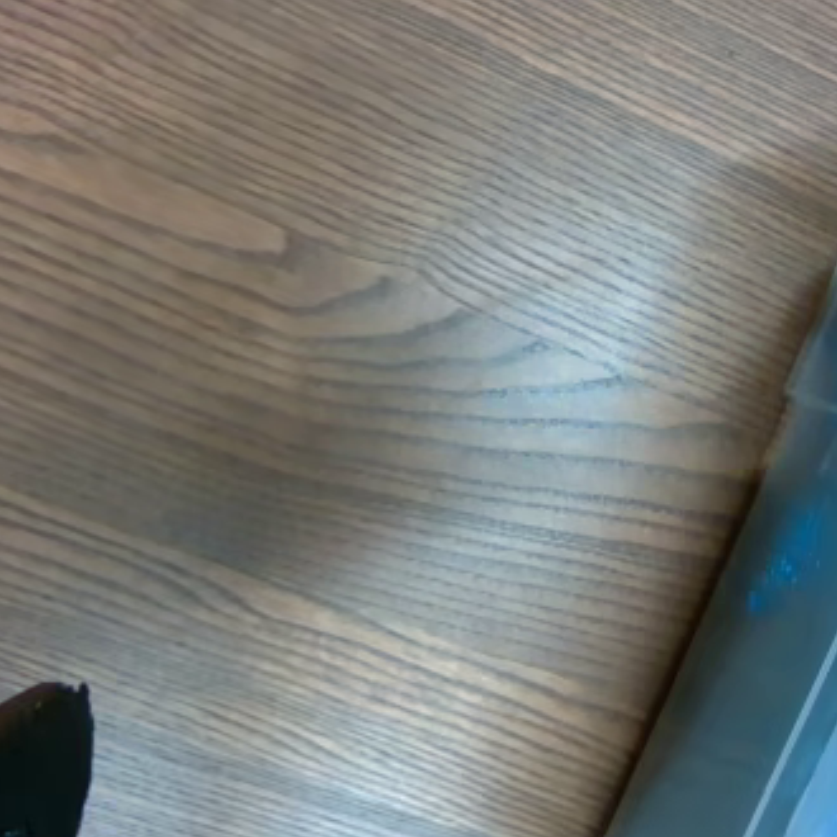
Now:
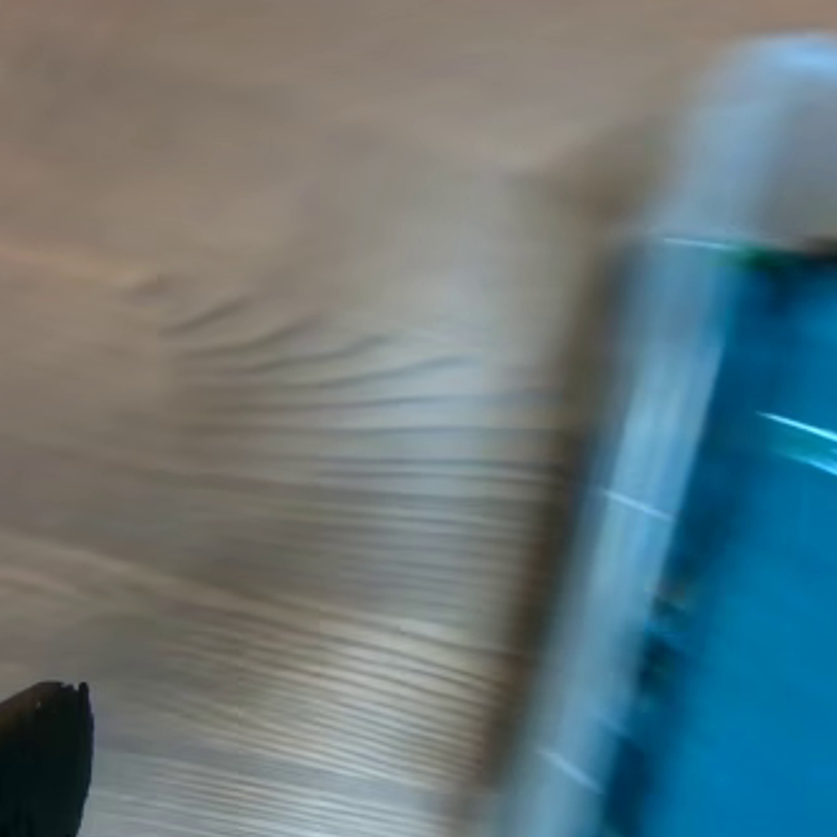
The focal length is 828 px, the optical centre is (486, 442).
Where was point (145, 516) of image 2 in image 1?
[248, 521]
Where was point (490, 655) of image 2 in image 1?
[614, 716]
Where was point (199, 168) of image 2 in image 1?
[351, 116]
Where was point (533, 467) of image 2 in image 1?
[693, 514]
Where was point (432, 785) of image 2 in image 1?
out of view
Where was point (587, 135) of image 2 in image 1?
[815, 126]
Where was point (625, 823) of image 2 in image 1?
out of view
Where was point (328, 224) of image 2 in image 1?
[496, 202]
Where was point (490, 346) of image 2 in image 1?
[664, 368]
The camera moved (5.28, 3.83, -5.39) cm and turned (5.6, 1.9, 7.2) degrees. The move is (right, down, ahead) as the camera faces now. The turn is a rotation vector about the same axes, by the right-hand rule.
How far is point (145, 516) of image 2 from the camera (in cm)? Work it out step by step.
Match in image 1: (248, 521)
Lens distortion: small
With the camera's turn undone = (248, 521) rotated by (-5.6, -1.9, -7.2) degrees = (231, 637)
Shift in y = 637 − 516 = 121 px
Pixels from centre = 637 − 442 = 195 px
Depth = (focal length × move down − pixels from centre × move ahead) ÷ shift = (828 × 3.83 − 195 × (-5.39)) ÷ 121 = (3171.24 − (-1051.05)) ÷ 121 = 4222.29 ÷ 121 = 34.9 cm
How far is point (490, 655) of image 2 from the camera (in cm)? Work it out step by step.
Match in image 1: (614, 716)
Lens distortion: small
With the camera's turn undone = (614, 716) rotated by (-5.6, -1.9, -7.2) degrees = (630, 790)
Shift in x = 630 − 490 = 140 px
Pixels from centre = 630 − 486 = 144 px
Depth = (focal length × move right − pixels from centre × move ahead) ÷ shift = (828 × 5.28 − 144 × (-5.39)) ÷ 140 = (4371.84 − (-776.16)) ÷ 140 = 5148 ÷ 140 = 36.8 cm
